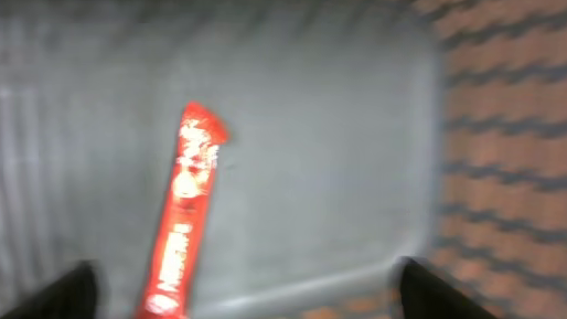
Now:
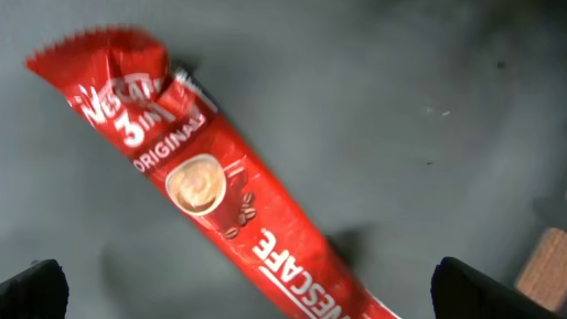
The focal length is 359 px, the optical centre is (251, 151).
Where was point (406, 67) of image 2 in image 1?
[362, 48]
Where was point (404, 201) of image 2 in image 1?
[382, 102]
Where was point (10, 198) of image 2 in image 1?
[239, 147]
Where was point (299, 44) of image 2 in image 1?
[323, 53]
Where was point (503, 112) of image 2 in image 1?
[404, 52]
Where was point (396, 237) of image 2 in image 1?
[385, 118]
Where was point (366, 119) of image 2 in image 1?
[356, 73]
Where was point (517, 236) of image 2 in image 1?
[432, 100]
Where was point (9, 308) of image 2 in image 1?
on the gripper
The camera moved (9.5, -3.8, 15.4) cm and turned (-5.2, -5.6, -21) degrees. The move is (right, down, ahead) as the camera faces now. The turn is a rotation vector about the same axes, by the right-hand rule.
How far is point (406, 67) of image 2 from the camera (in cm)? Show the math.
Match in image 1: (362, 48)
Lens distortion: small
With the camera's turn undone = (362, 48) rotated by (5.2, 5.6, 21) degrees = (443, 64)
Shift in x = 443 - 406 = 37 px
Pixels from centre = 443 - 251 = 192 px
Depth = (focal length * move right - pixels from centre * move ahead) / shift = (359 * 9.5 - 192 * 15.4) / 37 = (3410.5 - 2956.8) / 37 = 453.7 / 37 = 12.3 cm
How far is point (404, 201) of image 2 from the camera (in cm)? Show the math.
Match in image 1: (382, 102)
Lens distortion: small
With the camera's turn undone = (382, 102) rotated by (5.2, 5.6, 21) degrees = (440, 126)
Shift in y = 126 - 201 = -75 px
Pixels from centre = 126 - 151 = -25 px
Depth = (focal length * move down - pixels from centre * move ahead) / shift = (359 * (-3.8) - (-25) * 15.4) / (-75) = (-1364.2 - (-385)) / (-75) = -979.2 / (-75) = 13.1 cm
